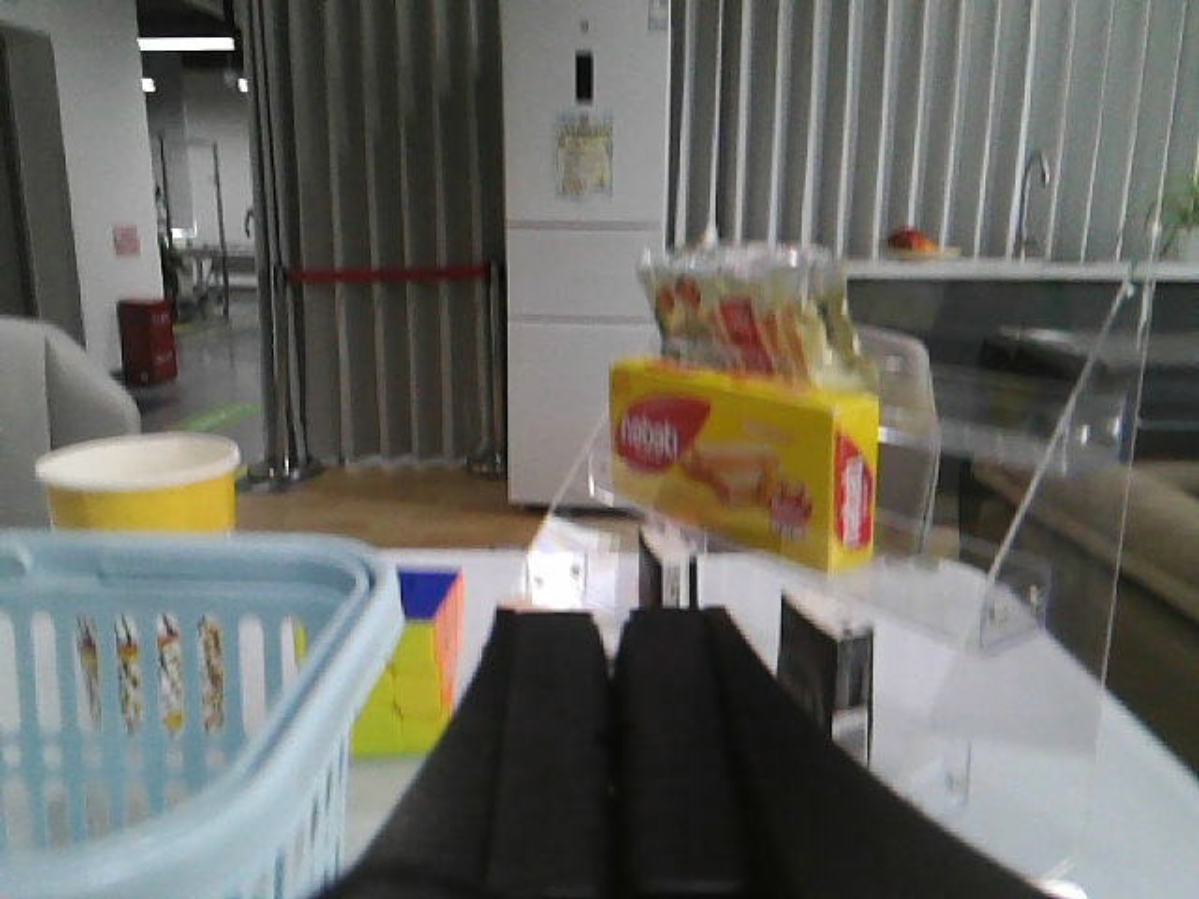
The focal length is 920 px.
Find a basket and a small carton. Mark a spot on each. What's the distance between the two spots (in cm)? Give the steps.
Basket: at (177, 744), depth ≈ 42.7 cm
Small carton: at (755, 459), depth ≈ 52.6 cm
Difference in the image plane ≈ 31.1 cm
Depth difference = 52.6 - 42.7 = 9.9 cm
Distance = √(difference in the image plane² + depth difference²) = √(31.1² + 9.9²) = 32.6 cm
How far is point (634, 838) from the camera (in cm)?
7.6
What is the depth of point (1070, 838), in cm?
51.1
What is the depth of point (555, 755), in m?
0.09
